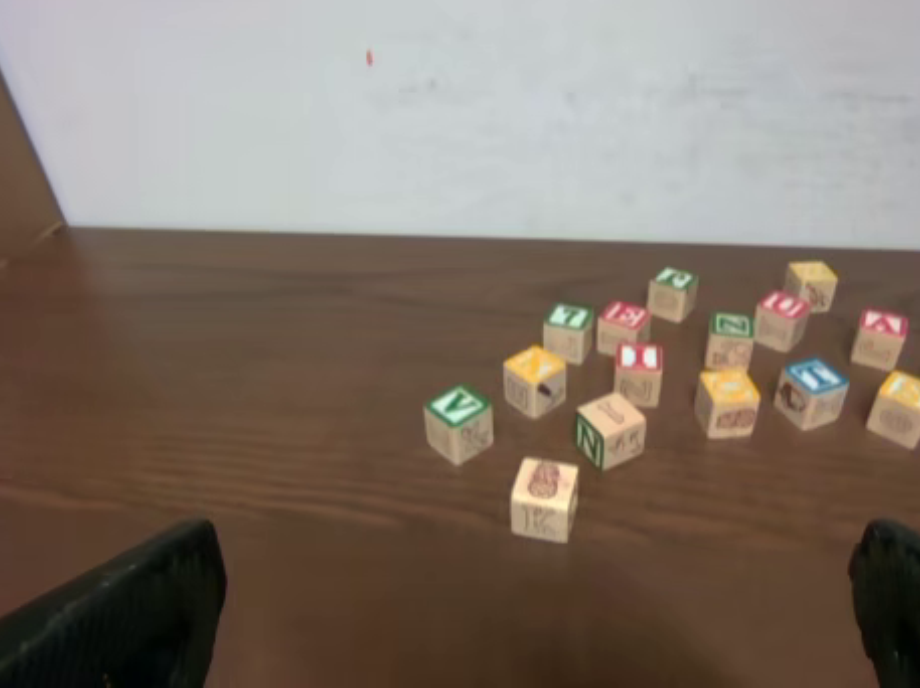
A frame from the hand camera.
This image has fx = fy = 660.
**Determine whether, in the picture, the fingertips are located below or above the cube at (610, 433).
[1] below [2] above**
1

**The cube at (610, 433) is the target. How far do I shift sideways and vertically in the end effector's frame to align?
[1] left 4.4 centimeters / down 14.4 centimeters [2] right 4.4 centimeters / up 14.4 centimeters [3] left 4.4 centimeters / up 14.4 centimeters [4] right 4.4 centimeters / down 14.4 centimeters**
4

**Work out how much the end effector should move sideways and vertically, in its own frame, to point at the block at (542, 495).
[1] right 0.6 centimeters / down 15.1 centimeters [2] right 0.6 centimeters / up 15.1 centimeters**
1

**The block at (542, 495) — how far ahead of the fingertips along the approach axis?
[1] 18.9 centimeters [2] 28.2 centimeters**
1

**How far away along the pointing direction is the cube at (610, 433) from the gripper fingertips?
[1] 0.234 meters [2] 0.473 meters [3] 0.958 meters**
1

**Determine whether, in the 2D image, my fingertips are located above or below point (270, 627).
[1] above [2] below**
1

